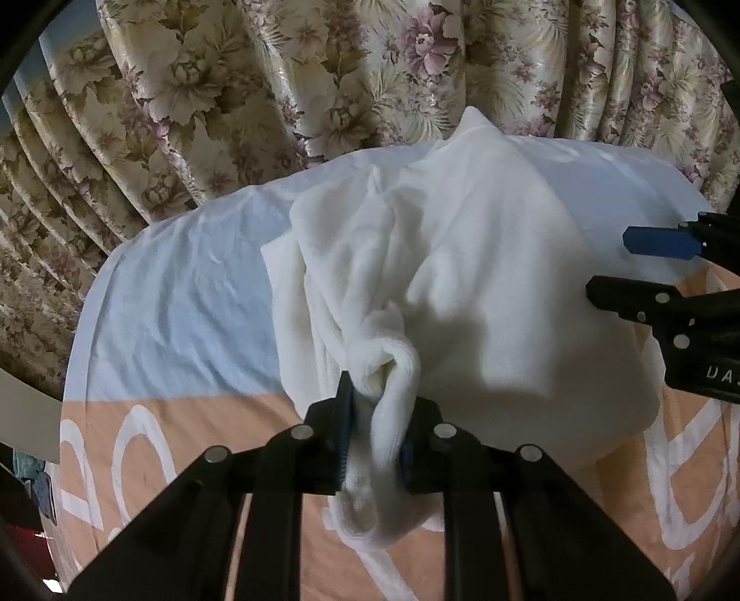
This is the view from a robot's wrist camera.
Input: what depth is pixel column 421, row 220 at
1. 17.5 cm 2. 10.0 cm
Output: 1. 17.5 cm
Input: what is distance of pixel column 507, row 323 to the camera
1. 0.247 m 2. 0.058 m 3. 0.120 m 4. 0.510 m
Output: 3. 0.120 m
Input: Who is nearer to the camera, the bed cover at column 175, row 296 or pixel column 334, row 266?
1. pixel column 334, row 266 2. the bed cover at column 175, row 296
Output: 1. pixel column 334, row 266
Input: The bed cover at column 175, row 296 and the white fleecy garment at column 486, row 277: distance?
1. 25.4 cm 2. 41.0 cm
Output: 1. 25.4 cm
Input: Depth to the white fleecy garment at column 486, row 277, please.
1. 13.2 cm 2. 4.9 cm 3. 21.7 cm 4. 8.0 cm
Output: 1. 13.2 cm
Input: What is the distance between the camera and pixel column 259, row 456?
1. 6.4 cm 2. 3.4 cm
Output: 1. 6.4 cm
